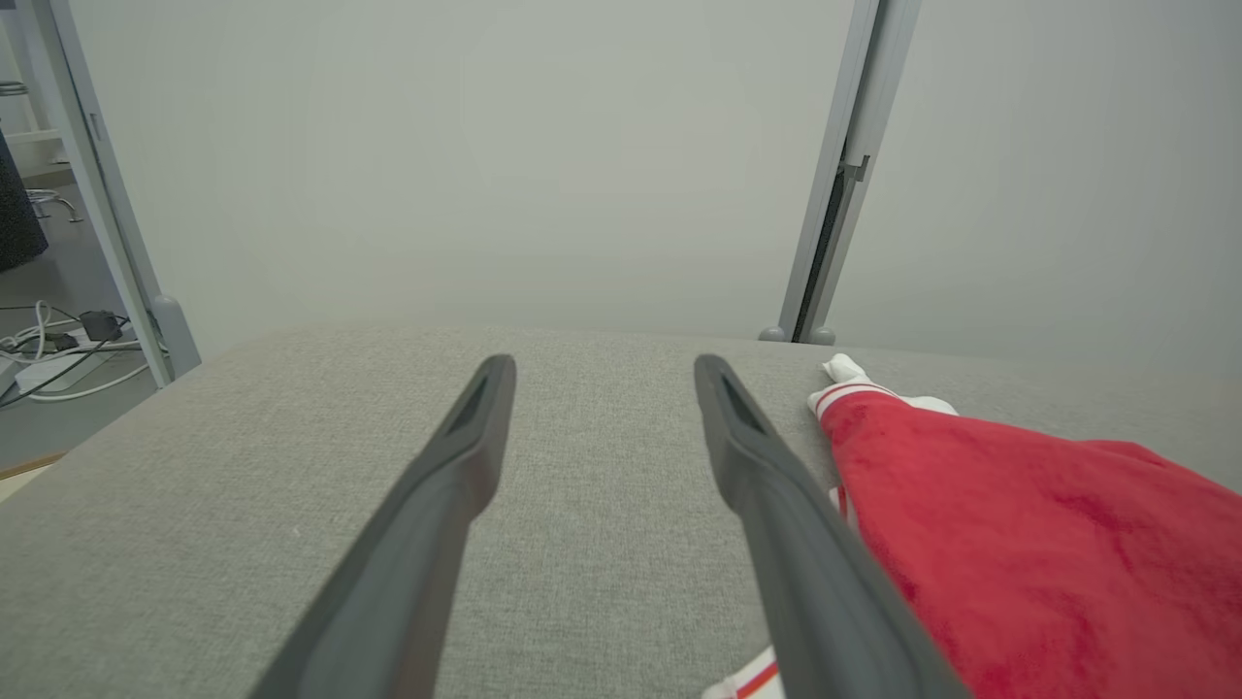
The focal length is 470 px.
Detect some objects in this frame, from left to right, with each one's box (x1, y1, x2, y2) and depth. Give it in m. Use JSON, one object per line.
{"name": "white partition panel", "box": [71, 0, 854, 355], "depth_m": 0.641}
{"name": "black power adapter", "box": [81, 311, 123, 343], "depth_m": 1.026}
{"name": "red cloth", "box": [821, 391, 1242, 699], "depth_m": 0.181}
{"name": "white partition panel", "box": [828, 0, 1242, 372], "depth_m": 0.637}

